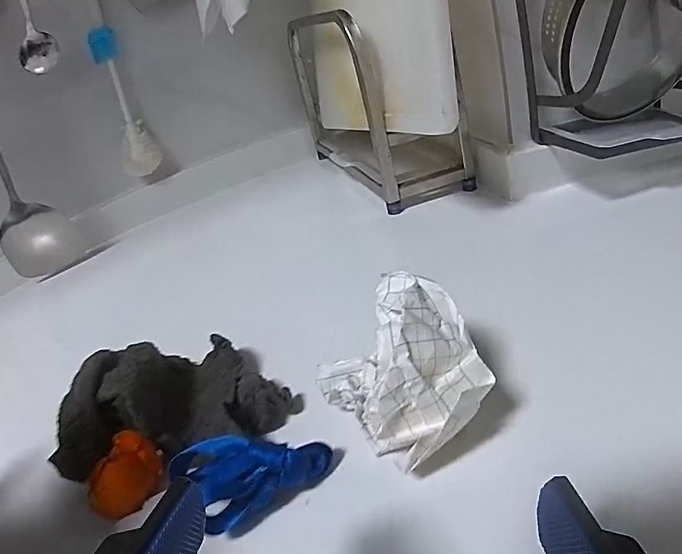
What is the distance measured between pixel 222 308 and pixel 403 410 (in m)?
0.194

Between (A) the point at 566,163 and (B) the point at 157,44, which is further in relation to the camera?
(B) the point at 157,44

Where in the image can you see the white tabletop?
[651,316]

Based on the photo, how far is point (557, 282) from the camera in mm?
279

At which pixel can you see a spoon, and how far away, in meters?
[35,45], 0.404 meters

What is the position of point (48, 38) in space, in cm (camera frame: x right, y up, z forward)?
(-30.1, 26.2, 41.0)

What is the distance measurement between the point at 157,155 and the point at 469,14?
367mm

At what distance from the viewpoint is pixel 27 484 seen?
9.24 inches

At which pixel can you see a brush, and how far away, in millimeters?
[141,148], 522 millimeters

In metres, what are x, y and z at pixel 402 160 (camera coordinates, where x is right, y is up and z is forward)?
(0.049, 0.099, 0.408)

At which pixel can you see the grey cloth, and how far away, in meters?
(166, 391), 0.244 meters

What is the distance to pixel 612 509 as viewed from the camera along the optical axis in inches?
5.93

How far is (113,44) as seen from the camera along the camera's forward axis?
461 millimetres

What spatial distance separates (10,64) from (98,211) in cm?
21.4

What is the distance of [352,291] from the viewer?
31.9 cm

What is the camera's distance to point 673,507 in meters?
0.142

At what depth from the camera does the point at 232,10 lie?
0.420 metres

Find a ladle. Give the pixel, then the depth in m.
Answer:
(28, 233), 0.457 m

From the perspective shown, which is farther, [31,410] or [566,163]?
[566,163]

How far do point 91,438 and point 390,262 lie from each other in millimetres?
219

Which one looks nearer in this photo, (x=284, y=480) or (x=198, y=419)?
(x=284, y=480)

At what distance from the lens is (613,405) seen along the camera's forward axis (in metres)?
0.193
